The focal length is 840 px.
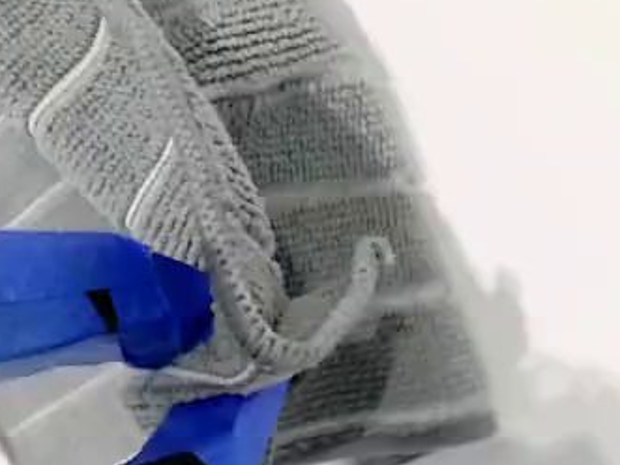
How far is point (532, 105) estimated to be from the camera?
17.3cm

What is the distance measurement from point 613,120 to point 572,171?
13mm

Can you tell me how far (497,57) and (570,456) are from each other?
0.09m

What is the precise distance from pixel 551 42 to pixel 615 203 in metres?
0.04

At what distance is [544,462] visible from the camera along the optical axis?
19.2 centimetres

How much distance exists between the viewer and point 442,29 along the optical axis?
177mm

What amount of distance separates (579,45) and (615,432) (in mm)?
84

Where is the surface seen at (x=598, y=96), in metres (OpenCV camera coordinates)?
(0.057, -0.027, 0.167)

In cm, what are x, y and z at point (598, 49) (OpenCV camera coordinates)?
(5.6, -3.6, 16.5)

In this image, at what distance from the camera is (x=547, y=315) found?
0.600 feet

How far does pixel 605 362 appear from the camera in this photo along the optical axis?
0.18 m

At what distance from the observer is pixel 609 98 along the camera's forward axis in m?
0.17

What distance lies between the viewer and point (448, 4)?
6.91 inches

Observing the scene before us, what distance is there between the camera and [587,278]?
6.97 inches
